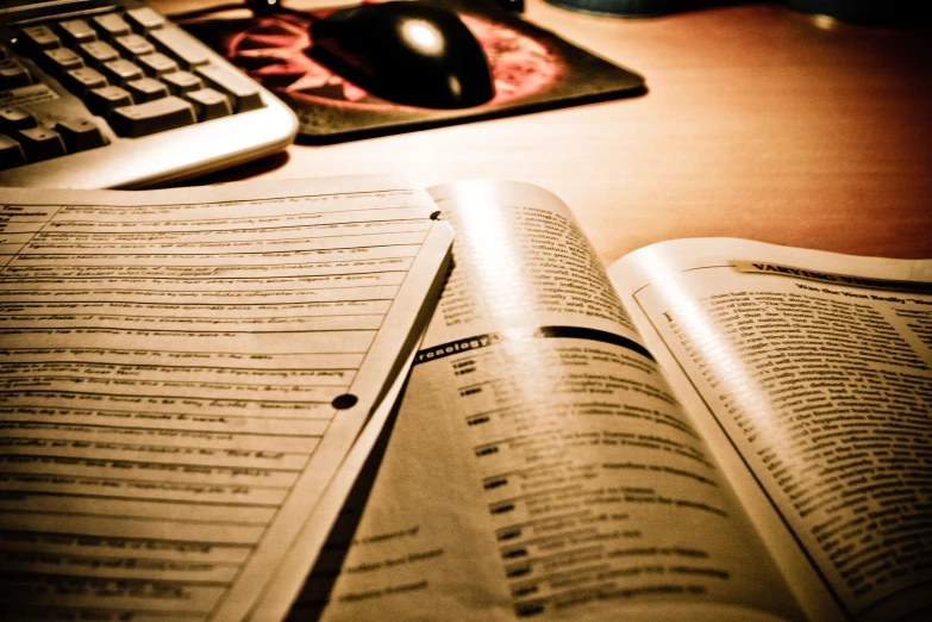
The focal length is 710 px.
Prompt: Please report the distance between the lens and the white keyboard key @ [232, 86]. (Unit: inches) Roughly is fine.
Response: 12 in

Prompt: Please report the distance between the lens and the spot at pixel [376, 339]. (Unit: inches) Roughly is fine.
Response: 8 in

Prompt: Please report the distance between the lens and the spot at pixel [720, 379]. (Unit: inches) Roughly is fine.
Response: 9 in

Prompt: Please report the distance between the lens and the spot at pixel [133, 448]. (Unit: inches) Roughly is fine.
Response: 7 in

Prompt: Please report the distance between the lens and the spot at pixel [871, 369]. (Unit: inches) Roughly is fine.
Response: 9 in

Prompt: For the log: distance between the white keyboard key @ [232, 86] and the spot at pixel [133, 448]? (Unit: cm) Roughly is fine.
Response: 17 cm

